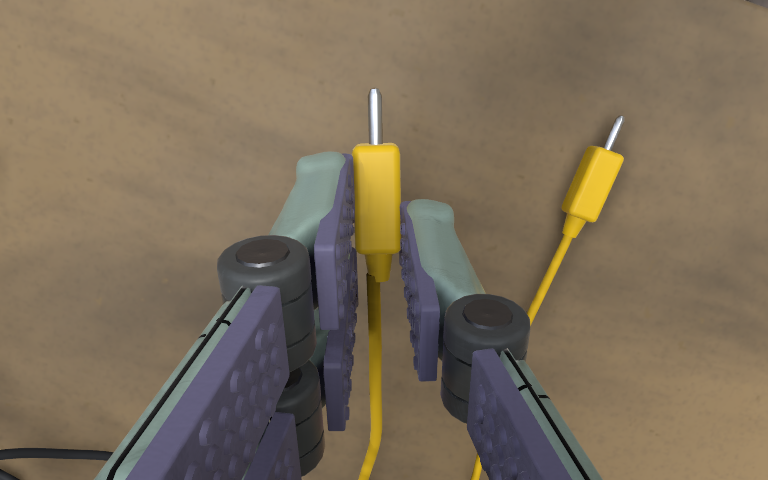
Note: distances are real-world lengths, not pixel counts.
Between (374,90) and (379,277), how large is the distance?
1.89 inches

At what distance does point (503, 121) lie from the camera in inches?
8.67

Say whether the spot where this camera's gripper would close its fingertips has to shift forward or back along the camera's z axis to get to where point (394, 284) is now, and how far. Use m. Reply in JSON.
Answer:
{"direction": "forward", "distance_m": 0.102}

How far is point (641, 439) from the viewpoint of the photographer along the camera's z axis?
0.254 m

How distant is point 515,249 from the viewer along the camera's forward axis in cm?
23.2

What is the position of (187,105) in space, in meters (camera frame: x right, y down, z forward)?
(-0.076, -0.052, 0.216)

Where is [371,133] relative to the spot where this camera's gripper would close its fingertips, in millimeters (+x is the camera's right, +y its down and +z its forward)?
(-2, -33, 9)

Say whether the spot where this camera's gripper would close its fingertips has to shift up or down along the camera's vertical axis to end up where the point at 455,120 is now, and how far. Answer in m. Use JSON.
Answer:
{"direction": "up", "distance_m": 0.053}

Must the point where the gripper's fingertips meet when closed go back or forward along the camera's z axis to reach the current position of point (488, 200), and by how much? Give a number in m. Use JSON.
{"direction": "forward", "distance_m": 0.095}

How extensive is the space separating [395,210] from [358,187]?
1.1 centimetres

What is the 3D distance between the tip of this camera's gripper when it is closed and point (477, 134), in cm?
10.8

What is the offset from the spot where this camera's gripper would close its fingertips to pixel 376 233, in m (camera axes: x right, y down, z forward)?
(-0.001, -0.008, 0.010)

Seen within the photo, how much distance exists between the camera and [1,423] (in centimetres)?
24.5

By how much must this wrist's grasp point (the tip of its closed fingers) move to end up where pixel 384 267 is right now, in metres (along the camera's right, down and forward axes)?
(0.001, 0.001, 0.015)

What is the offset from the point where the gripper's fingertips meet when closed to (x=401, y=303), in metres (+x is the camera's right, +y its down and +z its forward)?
(0.009, 0.021, 0.104)

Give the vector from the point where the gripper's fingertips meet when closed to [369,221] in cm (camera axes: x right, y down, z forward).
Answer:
(-0.2, -1.1, 0.9)

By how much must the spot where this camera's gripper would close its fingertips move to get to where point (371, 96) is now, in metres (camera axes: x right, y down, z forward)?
(-0.002, -0.042, 0.006)

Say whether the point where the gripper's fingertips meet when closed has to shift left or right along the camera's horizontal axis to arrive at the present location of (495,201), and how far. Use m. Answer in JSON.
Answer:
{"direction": "right", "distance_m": 0.047}

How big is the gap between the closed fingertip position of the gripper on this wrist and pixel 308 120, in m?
0.105
